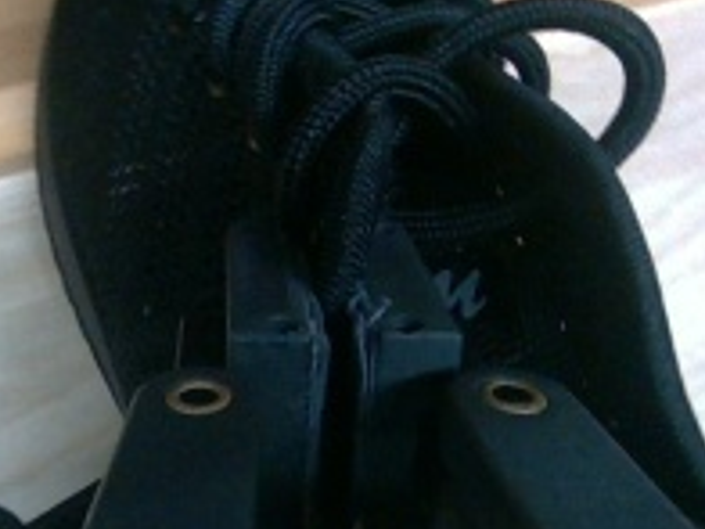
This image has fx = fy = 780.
nearer the camera, the spot at [16, 473] or the spot at [307, 325] - The spot at [307, 325]
dist the spot at [55, 361] to the spot at [552, 415] - 14 cm
distance from camera to the spot at [552, 415] - 8 cm
viewer distance to the spot at [350, 329] - 8 cm
estimated 3D distance, the spot at [16, 473] to the spot at [307, 325] - 12 cm
